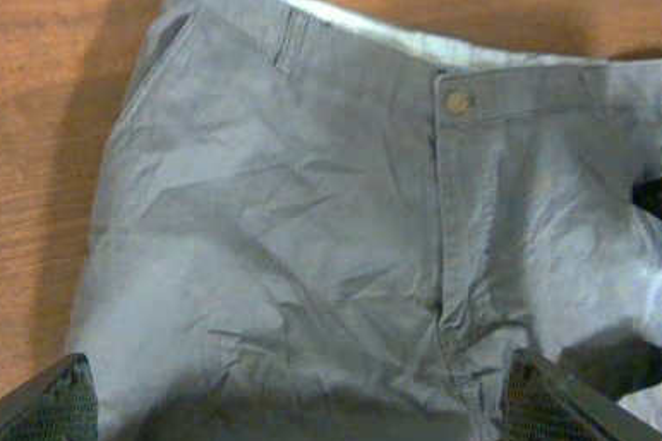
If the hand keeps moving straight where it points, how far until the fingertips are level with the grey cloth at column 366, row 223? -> 254 mm ahead.
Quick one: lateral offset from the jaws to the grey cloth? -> 41 mm to the right, approximately.
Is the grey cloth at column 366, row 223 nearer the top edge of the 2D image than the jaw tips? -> Yes.
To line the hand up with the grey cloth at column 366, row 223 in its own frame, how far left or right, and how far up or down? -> It's 41 mm to the right and 116 mm down.
